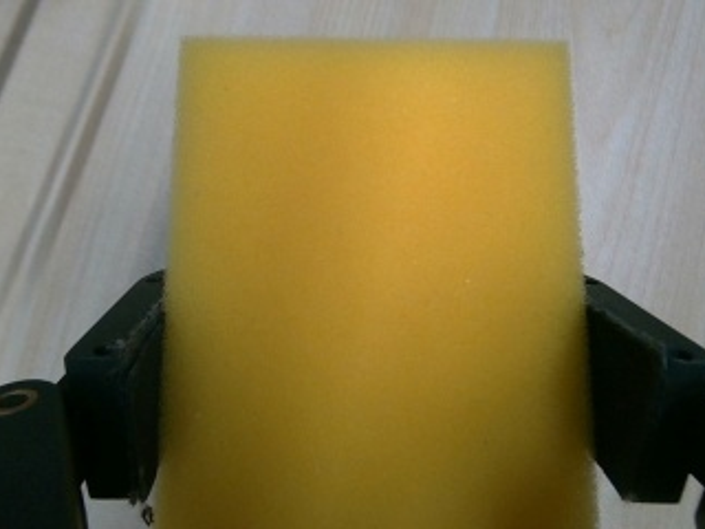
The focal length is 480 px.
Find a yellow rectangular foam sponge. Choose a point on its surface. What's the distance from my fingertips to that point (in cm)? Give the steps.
Where the fingertips would meet: pixel (362, 296), depth ≈ 11.4 cm
Yellow rectangular foam sponge: pixel (375, 395), depth ≈ 7.3 cm
Ahead = object depth - fingertip depth = 7.3 - 11.4 = -4.1 cm
Right of the fingertips ≈ -0.1 cm
Down from the fingertips ≈ 1.2 cm
Total distance = √(ahead² + right² + down²) = √((-4.1)² + (-0.1)² + 1.2²) = 4.3 cm
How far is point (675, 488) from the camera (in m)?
0.071
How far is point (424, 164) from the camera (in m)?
0.075
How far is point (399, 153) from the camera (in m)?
0.075
